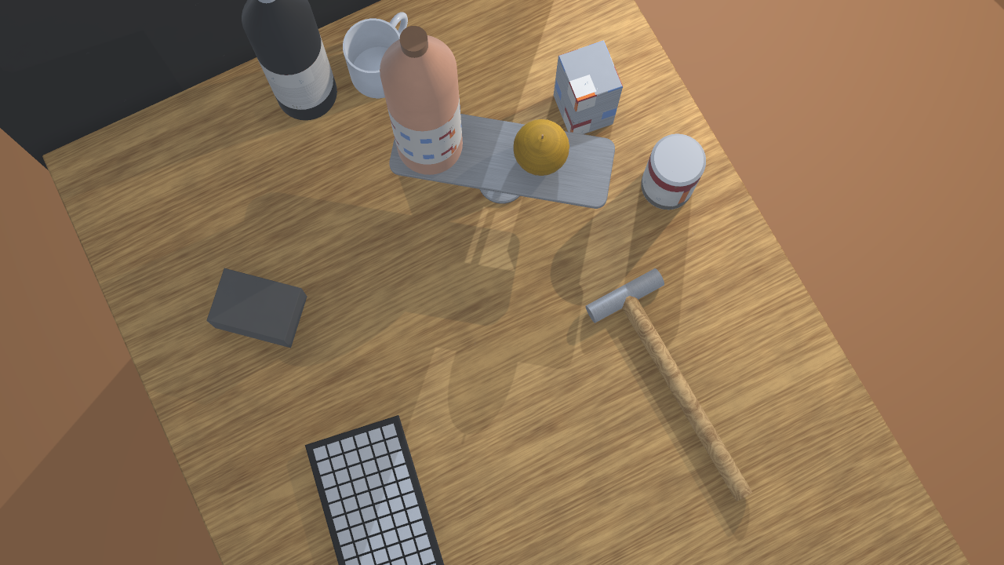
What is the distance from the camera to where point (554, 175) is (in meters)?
1.50

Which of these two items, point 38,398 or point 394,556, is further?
point 38,398

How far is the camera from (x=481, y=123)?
4.991 feet

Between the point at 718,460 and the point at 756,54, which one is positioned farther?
the point at 756,54

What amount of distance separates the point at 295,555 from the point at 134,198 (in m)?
0.55

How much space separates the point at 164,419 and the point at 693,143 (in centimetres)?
80.1

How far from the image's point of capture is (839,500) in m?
1.50

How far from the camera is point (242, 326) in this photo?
1506mm

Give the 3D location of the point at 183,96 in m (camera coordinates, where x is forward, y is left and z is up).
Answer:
(1.639, 0.460, 0.269)

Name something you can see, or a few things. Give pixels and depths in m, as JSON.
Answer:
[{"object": "box", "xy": [587, 89], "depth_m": 1.502}]

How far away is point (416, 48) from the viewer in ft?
3.97

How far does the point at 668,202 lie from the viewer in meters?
1.57

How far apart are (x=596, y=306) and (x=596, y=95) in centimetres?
28.3

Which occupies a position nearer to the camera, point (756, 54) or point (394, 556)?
point (394, 556)

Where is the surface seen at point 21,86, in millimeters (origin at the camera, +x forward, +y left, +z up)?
(1439, 611, 249)

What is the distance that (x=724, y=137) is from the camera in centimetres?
255.9

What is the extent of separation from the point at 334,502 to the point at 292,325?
0.24m

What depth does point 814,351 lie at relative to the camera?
5.096 feet
